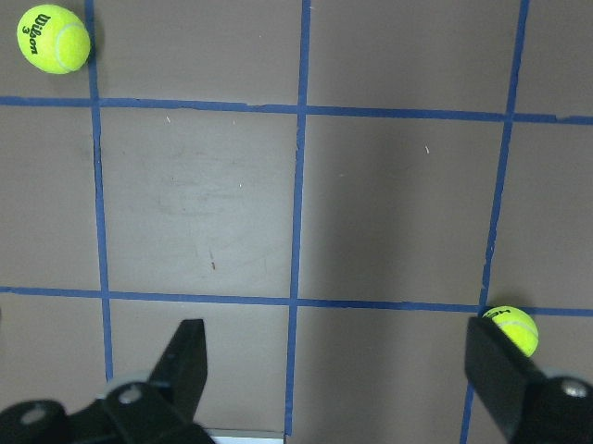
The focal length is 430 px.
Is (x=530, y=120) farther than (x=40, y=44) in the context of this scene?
Yes

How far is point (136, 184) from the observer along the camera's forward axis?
522 mm

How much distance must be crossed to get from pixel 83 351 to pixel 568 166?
0.65 m

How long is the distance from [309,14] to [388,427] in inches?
21.05

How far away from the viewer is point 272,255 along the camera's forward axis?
53.9 centimetres

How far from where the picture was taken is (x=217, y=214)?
1.736ft

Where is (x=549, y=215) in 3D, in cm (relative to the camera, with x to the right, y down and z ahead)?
(29.9, -0.6, 52.6)

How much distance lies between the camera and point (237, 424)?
0.59 metres

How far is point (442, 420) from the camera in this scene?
58.6 centimetres

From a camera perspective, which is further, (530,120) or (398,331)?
(398,331)

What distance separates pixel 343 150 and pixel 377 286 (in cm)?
17.6

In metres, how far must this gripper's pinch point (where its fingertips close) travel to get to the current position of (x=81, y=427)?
0.09

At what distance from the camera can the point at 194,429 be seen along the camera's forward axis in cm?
8.0

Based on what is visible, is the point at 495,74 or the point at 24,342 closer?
the point at 495,74

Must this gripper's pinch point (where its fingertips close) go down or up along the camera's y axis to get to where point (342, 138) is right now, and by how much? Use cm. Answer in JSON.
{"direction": "up", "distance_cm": 13.5}

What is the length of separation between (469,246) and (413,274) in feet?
0.25

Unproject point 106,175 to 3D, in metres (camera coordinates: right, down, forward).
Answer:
(-0.238, -0.054, 0.520)

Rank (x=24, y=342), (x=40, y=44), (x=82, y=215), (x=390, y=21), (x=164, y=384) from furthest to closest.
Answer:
(x=24, y=342) > (x=82, y=215) > (x=390, y=21) > (x=40, y=44) > (x=164, y=384)

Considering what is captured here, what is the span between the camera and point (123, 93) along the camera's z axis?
50.0 centimetres

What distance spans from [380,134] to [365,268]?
0.543ft

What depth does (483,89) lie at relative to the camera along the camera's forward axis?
496 millimetres

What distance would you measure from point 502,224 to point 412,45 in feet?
0.78

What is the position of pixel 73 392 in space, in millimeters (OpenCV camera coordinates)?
(-311, 233, 582)

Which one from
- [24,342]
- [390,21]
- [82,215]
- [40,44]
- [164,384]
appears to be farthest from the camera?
[24,342]

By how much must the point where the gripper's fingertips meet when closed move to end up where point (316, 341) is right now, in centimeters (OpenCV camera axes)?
(0.4, 11.9, 40.4)

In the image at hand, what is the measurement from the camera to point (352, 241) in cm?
53.5

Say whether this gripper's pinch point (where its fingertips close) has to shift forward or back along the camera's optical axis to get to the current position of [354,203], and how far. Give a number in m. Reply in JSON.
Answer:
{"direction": "forward", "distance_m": 0.366}
